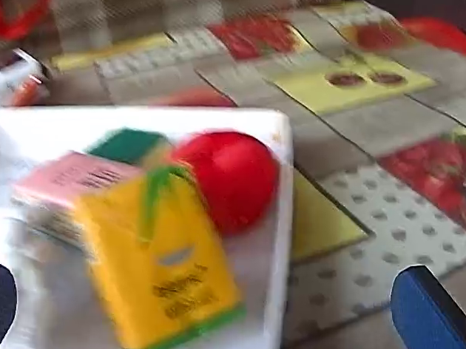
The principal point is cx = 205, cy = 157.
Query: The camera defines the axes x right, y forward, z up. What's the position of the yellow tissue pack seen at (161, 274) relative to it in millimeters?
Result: (-16, 175, -50)
